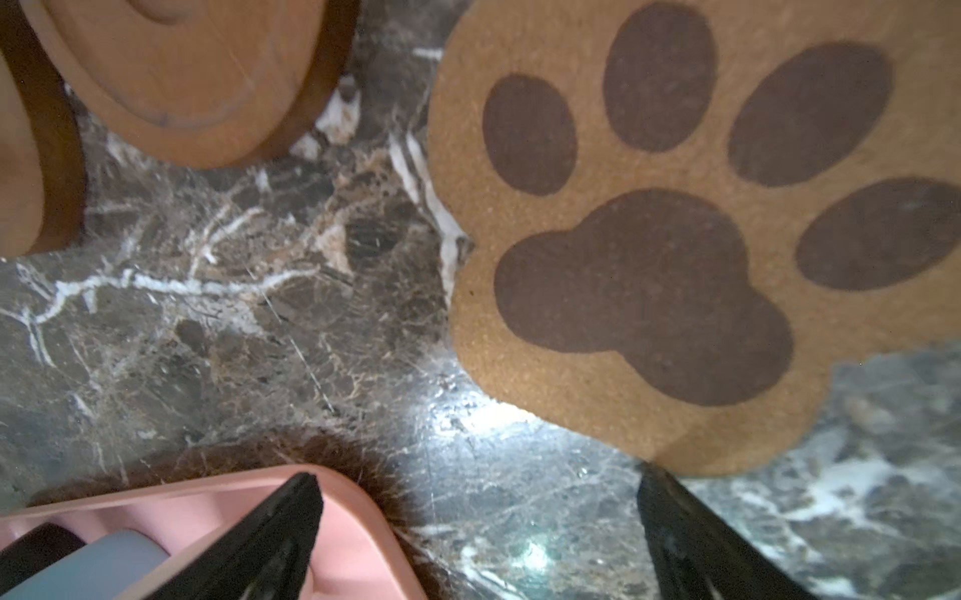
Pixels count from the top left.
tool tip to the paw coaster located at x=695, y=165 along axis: 1.6 centimeters
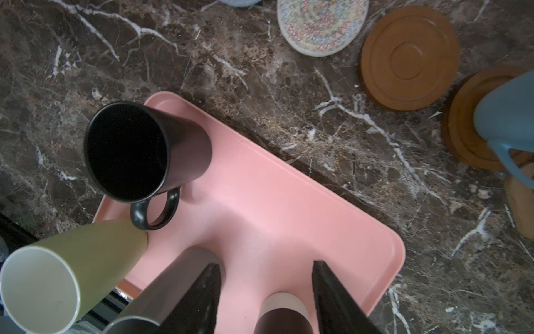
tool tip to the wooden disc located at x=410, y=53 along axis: 18.7 centimeters
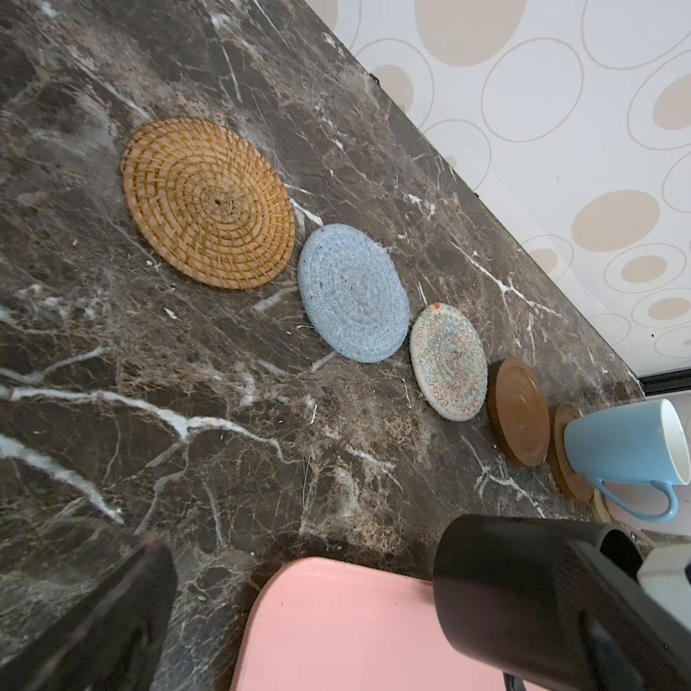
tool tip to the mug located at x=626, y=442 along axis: 25.8 centimeters
